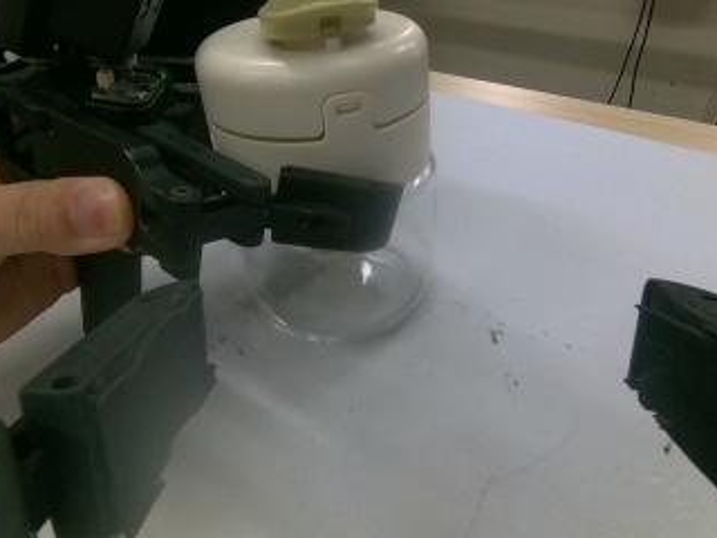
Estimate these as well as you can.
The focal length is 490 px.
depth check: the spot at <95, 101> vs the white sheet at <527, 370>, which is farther white sheet at <527, 370>
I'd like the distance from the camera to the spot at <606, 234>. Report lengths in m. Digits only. 0.253
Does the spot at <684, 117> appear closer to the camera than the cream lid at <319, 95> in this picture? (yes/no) no
